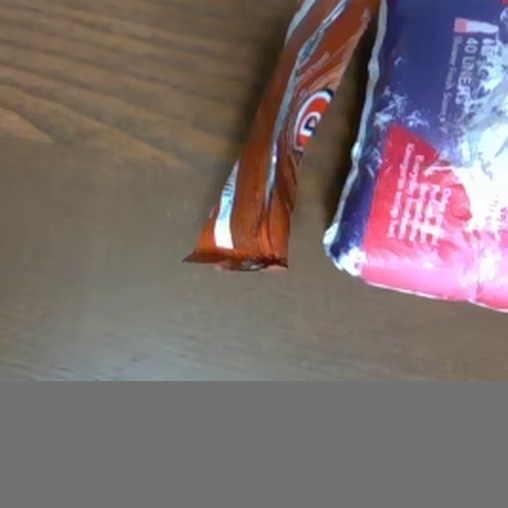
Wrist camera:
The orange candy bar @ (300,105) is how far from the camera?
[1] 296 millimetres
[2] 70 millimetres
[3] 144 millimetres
[1]
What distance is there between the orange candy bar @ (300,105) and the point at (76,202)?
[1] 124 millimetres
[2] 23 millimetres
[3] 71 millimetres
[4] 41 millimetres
[1]
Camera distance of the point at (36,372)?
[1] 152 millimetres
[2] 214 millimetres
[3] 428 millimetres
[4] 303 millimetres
[4]
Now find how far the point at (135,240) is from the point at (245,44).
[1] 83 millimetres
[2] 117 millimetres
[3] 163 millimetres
[2]
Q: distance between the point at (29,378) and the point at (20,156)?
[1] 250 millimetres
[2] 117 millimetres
[2]
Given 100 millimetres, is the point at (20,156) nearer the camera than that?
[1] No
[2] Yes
[1]
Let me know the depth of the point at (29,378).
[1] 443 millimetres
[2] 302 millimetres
[2]
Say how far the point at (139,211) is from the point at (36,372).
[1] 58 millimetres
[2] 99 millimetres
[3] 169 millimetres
[2]
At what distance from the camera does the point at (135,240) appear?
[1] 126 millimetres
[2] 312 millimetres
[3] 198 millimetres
[2]
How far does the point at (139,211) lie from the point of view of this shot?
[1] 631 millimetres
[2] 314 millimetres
[2]
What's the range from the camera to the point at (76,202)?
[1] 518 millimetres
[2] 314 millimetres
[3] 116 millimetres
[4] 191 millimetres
[2]
